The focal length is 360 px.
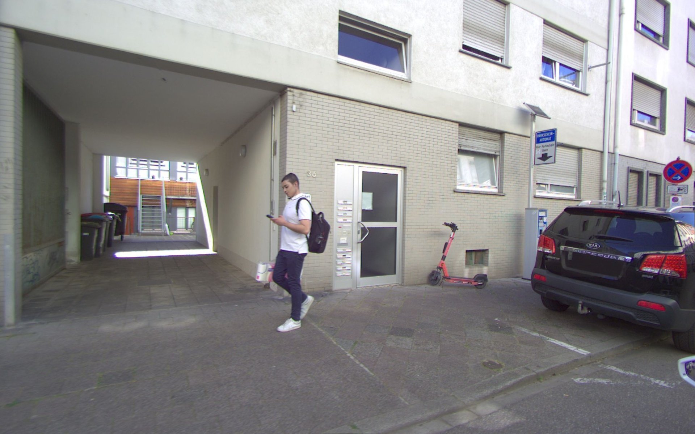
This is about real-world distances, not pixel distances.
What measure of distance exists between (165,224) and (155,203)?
383cm

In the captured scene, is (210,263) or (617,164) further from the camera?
(617,164)

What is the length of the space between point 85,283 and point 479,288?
22.9ft

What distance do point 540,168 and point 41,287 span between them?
34.8 ft

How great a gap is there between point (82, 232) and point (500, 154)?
1023cm

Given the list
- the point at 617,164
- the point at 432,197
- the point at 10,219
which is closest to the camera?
the point at 10,219

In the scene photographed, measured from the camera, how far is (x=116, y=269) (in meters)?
7.43

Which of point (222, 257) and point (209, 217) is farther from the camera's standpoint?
point (209, 217)

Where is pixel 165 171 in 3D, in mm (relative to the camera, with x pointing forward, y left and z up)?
(24391, 12625, 3172)

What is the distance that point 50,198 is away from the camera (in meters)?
6.74

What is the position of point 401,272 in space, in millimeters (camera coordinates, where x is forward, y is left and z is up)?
(6832, -982, -969)

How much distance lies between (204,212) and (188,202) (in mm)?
10091

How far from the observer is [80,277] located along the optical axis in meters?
6.48

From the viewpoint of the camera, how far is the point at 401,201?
6838 millimetres

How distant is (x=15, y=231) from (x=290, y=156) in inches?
138

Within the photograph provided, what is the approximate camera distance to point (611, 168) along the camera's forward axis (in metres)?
10.4

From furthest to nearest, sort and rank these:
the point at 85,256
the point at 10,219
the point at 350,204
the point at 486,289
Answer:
the point at 85,256 → the point at 486,289 → the point at 350,204 → the point at 10,219

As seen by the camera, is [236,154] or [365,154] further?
[236,154]

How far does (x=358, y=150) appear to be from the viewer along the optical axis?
6251 millimetres

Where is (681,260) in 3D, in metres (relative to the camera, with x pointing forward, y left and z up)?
(3.94, -3.66, -0.44)

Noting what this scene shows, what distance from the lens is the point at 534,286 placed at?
16.5ft

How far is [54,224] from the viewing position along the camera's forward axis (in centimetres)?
705

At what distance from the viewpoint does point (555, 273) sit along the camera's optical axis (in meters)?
4.87
